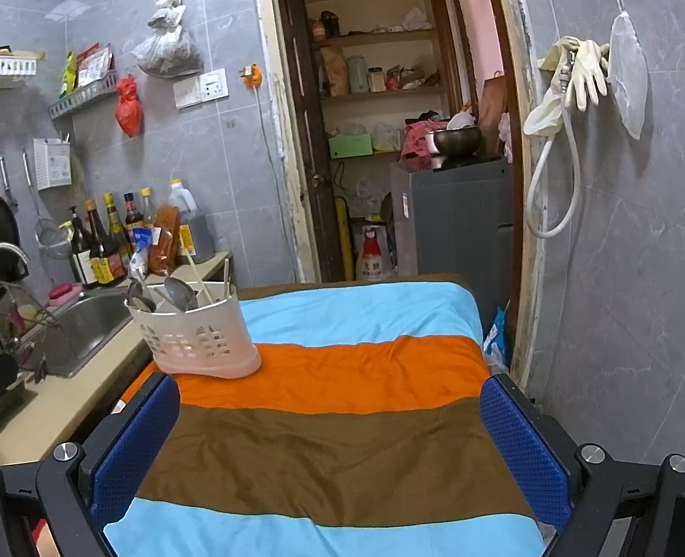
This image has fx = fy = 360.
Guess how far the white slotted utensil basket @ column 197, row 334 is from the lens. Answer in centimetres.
46.0 cm
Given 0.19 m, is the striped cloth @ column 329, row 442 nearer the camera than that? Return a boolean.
False
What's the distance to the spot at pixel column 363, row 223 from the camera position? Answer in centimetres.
222.6 cm
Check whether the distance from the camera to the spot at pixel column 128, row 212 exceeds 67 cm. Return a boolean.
True
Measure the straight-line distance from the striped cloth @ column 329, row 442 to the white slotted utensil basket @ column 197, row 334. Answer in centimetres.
23.2 cm
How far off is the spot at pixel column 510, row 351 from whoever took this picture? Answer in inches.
50.5 in
